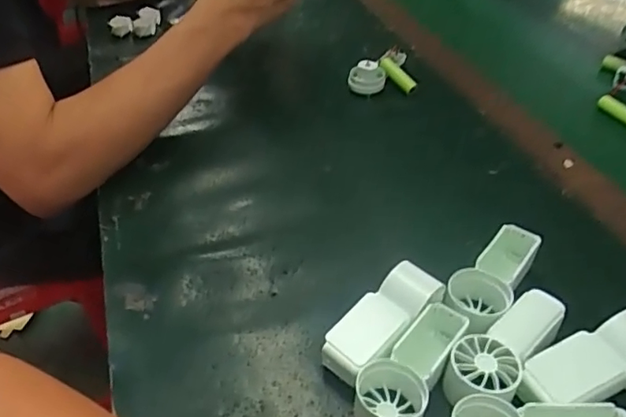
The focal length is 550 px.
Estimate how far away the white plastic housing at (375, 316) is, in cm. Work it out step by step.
Endpoints: (330, 370), (428, 273)
True span ≈ 9.1 cm
Apparent span = √((428 - 330)² + (370 - 273)²) = 138 px
Distance from the camera = focal length · true span / apparent span = 550 · 9.1 / 138 = 36.3 cm
